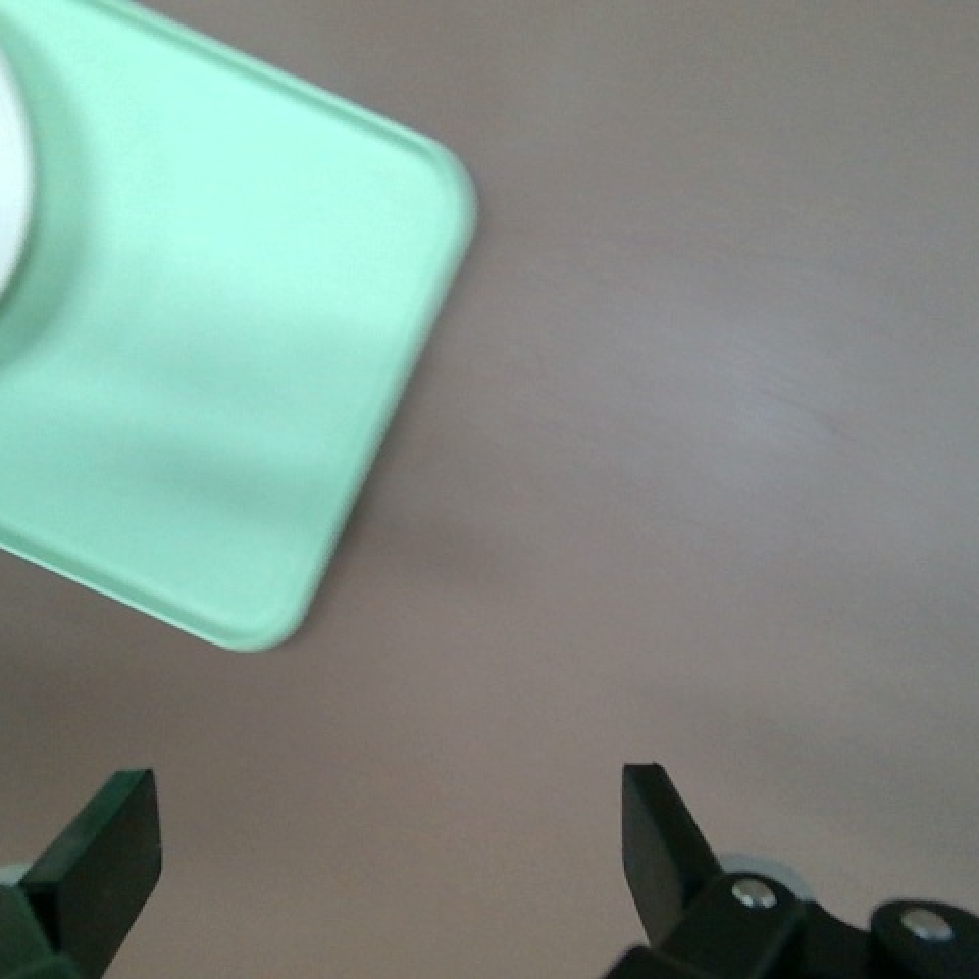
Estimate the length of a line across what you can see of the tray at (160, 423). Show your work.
True size: about 26.7 cm
Edge pixels: (19, 553), (242, 56)
Apparent size = sqrt((242 - 19)^2 + (553 - 56)^2) = 545 px
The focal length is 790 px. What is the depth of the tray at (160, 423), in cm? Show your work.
Distance = focal length * true size / apparent size = 790 * 26.7 / 545 = 38.7 cm
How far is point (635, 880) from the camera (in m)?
0.139
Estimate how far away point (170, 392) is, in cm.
38.6
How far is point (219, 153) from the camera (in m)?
0.366
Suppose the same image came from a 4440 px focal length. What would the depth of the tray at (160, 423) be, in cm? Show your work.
Distance = focal length * true size / apparent size = 4440 * 26.7 / 545 = 217.5 cm
